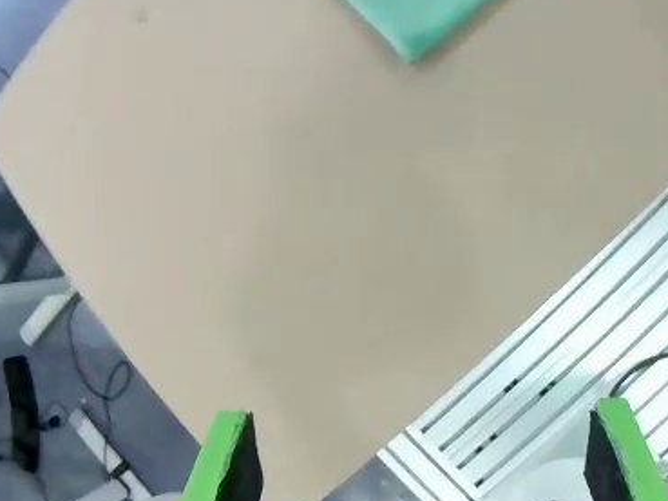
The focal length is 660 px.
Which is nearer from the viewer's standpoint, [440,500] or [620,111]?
[620,111]

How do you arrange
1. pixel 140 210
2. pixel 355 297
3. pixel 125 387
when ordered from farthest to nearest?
pixel 125 387 > pixel 140 210 > pixel 355 297

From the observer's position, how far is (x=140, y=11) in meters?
0.663

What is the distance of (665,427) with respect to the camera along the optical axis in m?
0.648

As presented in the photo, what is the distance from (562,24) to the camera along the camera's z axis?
1.769ft

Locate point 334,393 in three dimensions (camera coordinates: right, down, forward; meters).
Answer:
(-0.002, 0.135, 0.612)

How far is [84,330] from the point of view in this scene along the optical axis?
1.733 m

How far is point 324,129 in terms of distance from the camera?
607 mm

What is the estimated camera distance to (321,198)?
610 millimetres

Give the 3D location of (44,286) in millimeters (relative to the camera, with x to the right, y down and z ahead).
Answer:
(-750, 92, 1589)

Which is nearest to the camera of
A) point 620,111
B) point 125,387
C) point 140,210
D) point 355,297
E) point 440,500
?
point 620,111

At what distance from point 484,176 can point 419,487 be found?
383 mm

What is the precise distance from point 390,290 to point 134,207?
283 mm

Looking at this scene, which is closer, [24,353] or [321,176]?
[321,176]

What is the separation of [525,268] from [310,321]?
0.673 feet

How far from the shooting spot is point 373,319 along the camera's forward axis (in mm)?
599

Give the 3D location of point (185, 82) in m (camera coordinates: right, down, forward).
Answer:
(-0.154, -0.170, 0.649)

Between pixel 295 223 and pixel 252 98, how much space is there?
5.11 inches

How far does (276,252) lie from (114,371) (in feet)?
4.105

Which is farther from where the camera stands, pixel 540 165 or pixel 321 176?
pixel 321 176

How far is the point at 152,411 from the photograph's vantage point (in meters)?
1.671

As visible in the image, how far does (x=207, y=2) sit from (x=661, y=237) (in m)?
0.541

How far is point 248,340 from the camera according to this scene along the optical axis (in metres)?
0.636
